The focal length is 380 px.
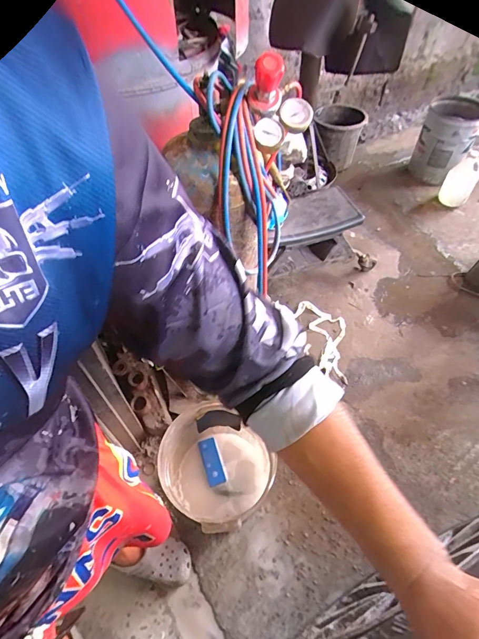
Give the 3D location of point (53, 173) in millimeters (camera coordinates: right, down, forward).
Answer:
(-86, -68, 174)

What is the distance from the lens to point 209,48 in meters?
1.068

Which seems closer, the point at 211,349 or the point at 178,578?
the point at 211,349

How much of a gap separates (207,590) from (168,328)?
111.8 centimetres

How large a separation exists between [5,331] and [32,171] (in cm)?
7.5

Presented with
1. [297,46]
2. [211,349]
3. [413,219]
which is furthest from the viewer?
[413,219]

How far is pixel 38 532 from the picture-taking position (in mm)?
309

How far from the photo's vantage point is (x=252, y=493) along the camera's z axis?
1.167 metres

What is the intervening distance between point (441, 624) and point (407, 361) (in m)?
1.417

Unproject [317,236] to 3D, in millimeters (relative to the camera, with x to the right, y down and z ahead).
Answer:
(323, -343, 1556)

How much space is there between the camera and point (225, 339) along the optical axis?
29.7 cm

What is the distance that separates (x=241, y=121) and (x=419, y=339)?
119.5 cm

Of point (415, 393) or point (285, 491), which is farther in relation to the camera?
point (415, 393)

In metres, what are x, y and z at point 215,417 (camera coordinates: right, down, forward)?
(-0.077, 0.309, 1.190)

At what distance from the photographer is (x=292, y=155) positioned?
169.3 centimetres

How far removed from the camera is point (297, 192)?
1730mm

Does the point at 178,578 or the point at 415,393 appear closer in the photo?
the point at 178,578

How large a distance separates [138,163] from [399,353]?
1.601 m

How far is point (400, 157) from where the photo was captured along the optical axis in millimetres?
2452

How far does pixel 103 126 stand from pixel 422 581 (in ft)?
1.214

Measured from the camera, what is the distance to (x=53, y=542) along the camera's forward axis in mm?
317

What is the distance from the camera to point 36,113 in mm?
161

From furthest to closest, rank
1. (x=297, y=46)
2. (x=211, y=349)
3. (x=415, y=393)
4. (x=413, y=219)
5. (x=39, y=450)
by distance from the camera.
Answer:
(x=413, y=219), (x=297, y=46), (x=415, y=393), (x=39, y=450), (x=211, y=349)
